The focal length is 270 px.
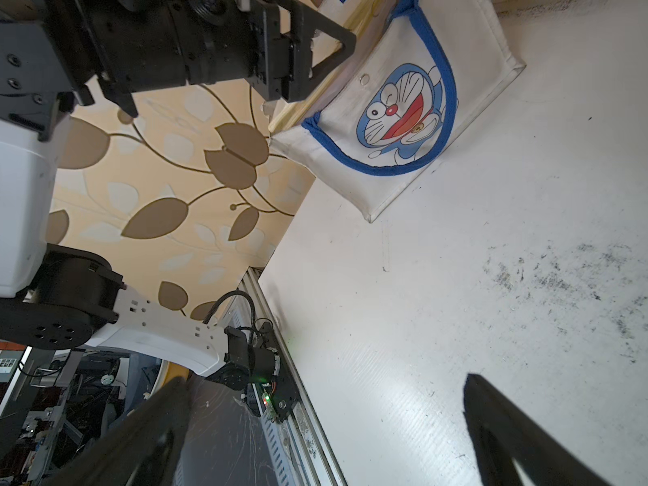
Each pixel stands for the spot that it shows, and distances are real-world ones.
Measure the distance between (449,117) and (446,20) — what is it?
10.4 centimetres

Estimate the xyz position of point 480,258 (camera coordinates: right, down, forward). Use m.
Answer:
(0.203, 0.019, 0.357)

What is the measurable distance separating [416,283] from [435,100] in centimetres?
24.5

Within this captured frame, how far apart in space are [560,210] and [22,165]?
0.51m

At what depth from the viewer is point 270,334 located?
0.64 meters

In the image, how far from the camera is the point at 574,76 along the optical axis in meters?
0.34

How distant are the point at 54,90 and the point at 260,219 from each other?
1.987ft

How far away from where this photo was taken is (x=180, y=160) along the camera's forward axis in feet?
2.05

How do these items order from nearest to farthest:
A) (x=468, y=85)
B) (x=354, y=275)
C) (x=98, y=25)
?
(x=98, y=25)
(x=468, y=85)
(x=354, y=275)

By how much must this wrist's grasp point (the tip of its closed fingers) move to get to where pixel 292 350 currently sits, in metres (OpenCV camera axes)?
(-0.066, 0.164, 0.483)

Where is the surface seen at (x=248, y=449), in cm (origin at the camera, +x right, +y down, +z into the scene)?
(-15.8, 40.3, 57.3)

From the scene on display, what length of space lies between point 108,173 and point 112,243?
162 mm

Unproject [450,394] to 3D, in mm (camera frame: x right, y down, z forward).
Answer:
(153, 171, 335)

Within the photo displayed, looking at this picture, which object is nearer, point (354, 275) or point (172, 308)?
point (354, 275)

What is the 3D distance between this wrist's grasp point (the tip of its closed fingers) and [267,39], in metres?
0.23

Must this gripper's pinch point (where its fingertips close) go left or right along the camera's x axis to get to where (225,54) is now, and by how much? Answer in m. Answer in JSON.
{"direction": "left", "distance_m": 0.082}

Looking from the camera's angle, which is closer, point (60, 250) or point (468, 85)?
point (60, 250)

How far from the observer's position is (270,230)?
32.43 inches

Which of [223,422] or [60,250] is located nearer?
[60,250]

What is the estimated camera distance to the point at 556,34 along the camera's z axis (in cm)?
37.2

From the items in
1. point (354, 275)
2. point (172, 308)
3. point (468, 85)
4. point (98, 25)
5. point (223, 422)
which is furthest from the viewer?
point (172, 308)

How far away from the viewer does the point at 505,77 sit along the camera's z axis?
0.41m

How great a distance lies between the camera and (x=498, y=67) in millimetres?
395

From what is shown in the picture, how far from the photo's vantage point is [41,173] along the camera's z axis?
0.719 ft

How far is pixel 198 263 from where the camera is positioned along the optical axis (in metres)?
0.77

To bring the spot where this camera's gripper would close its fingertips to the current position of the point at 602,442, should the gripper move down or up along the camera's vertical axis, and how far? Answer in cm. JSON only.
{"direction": "down", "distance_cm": 11.1}

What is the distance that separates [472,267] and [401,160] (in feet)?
0.62
